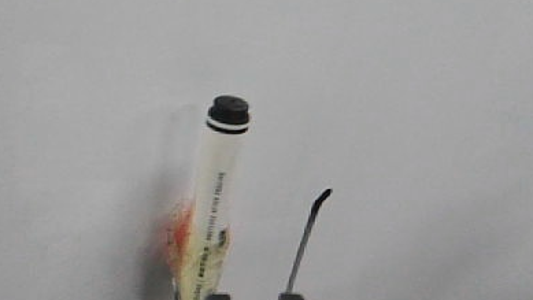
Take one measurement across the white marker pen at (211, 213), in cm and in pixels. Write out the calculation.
Physical size ≈ 1.4 cm
Endpoints: (193, 210), (228, 216)
Apparent size = √((228 − 193)² + (216 − 210)²) = 36 px
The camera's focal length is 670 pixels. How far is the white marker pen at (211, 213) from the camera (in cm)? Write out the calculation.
Distance = focal length × physical size / apparent size = 670 × 1.4 / 36 = 26.1 cm
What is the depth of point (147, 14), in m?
0.22
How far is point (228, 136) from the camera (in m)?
0.25
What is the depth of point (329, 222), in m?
0.33
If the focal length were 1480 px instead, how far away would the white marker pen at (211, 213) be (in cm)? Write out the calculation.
Distance = focal length × physical size / apparent size = 1480 × 1.4 / 36 = 57.6 cm
